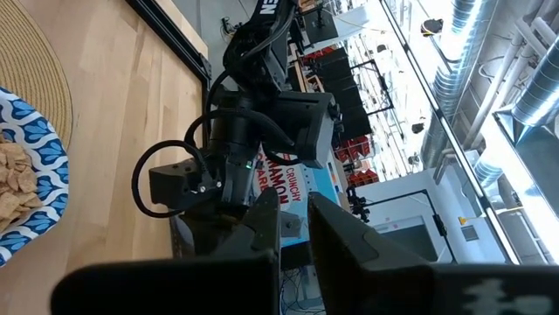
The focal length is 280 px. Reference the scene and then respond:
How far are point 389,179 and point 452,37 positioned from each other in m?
2.104

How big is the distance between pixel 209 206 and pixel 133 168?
25.3 centimetres

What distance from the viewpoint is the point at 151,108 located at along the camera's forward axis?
59.2 cm

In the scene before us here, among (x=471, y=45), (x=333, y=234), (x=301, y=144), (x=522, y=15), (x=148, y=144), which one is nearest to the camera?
(x=333, y=234)

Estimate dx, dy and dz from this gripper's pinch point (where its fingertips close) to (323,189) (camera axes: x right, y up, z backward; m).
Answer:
(0.063, -0.035, -0.343)

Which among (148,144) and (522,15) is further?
(522,15)

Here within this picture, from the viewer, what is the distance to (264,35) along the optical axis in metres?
0.335

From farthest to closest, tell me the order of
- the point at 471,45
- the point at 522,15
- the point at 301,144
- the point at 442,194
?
the point at 442,194
the point at 471,45
the point at 522,15
the point at 301,144

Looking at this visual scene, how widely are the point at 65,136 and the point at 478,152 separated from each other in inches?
171.72

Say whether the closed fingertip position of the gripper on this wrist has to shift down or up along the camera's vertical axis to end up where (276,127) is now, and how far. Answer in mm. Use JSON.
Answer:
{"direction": "up", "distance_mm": 48}

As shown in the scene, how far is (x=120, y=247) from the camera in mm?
415

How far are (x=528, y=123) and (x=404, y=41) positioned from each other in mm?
2285

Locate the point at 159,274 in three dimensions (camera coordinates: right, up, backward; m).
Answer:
(-0.015, -0.015, -0.035)

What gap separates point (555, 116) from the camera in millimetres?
2171

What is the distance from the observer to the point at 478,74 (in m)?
3.416

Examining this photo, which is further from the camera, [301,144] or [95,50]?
[95,50]

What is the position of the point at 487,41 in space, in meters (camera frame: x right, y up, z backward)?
(2.304, 1.244, -3.083)

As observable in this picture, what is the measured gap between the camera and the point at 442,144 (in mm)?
4292

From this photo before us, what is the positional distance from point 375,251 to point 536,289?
0.029 metres

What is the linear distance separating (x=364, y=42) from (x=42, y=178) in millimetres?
5092

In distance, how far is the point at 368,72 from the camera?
4.502 metres

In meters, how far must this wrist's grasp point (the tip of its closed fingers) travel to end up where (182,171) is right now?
0.197

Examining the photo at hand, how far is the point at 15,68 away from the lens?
13.93 inches

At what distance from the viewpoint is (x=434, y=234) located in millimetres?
3933

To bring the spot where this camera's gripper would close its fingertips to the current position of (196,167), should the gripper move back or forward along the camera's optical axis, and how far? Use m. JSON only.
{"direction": "forward", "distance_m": 0.182}

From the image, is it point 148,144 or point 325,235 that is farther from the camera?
point 148,144

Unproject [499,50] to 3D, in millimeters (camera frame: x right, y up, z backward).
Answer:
(2343, 1108, -2975)
